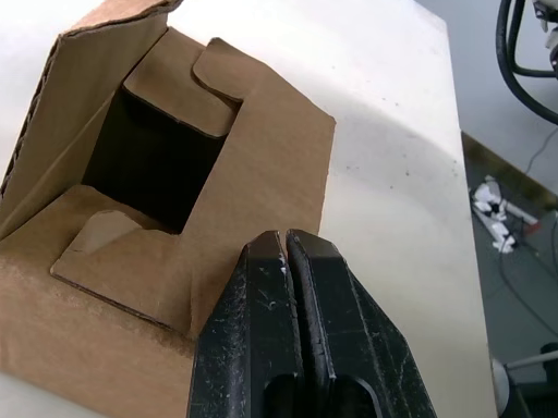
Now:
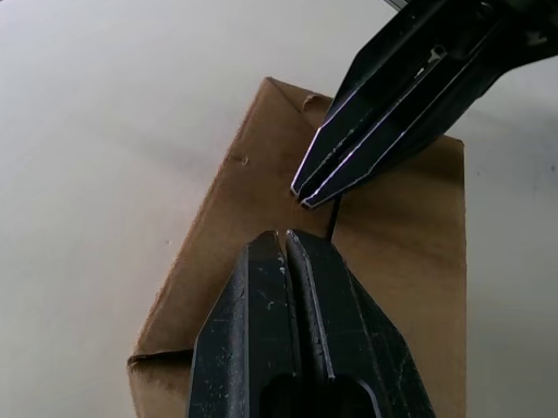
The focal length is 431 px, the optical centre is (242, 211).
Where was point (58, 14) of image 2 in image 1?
out of view
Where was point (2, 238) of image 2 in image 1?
out of view
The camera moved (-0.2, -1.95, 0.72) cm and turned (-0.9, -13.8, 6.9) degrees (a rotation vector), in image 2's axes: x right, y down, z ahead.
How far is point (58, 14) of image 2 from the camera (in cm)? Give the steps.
Match in image 1: out of view, so can't triangulate
Depth ~ 24.4 cm
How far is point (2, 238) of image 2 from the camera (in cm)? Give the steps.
Match in image 1: out of view, so can't triangulate
Depth ~ 15.5 cm
